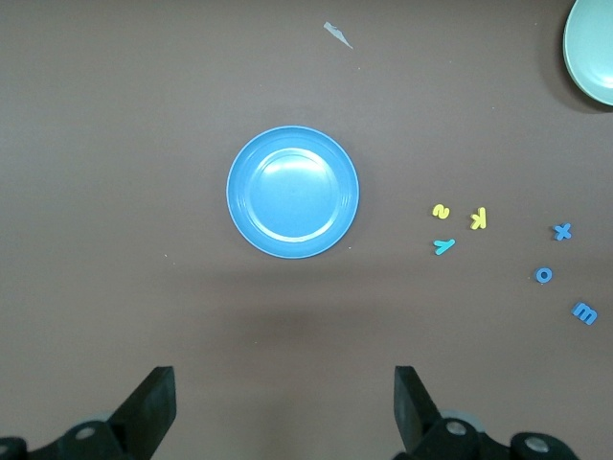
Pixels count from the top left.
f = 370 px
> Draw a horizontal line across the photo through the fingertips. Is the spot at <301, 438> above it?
no
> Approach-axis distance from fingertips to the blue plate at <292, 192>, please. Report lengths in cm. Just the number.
41.2
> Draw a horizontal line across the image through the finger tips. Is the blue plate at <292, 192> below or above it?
above
